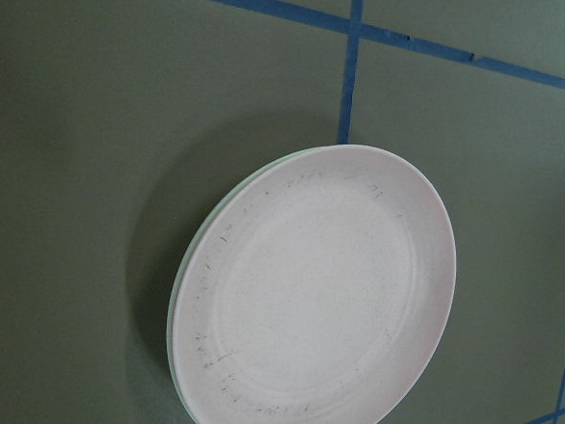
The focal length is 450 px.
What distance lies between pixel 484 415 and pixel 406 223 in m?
0.29

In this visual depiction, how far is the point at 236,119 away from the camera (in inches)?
11.37

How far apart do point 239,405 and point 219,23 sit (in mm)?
246

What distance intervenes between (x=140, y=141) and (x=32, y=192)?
0.06 m

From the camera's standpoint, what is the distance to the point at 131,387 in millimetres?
285

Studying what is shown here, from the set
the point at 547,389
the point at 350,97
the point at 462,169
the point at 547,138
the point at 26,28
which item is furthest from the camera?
the point at 547,389

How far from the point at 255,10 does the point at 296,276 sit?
17.6 centimetres

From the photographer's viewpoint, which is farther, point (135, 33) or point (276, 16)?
point (276, 16)

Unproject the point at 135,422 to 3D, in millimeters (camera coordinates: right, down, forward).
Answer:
(-96, 138, 290)

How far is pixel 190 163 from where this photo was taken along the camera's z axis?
27.9cm

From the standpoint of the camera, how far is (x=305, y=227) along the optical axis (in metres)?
0.31

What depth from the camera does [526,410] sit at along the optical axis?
0.53 m

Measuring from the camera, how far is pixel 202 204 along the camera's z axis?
0.29 meters

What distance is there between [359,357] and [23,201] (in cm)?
25.9

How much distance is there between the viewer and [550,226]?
1.586 ft

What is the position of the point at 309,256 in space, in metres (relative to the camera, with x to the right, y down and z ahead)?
(0.019, 0.032, 0.316)

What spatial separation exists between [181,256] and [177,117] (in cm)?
8.7

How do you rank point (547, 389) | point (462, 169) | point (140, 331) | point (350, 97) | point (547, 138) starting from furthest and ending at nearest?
1. point (547, 389)
2. point (547, 138)
3. point (462, 169)
4. point (350, 97)
5. point (140, 331)

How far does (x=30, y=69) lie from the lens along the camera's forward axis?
0.757 ft

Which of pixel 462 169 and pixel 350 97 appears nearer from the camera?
pixel 350 97

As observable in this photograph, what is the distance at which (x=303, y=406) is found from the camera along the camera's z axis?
33.1cm

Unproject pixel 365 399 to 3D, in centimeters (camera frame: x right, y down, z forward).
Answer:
(6.6, 14.8, 35.1)

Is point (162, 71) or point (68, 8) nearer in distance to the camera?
point (68, 8)
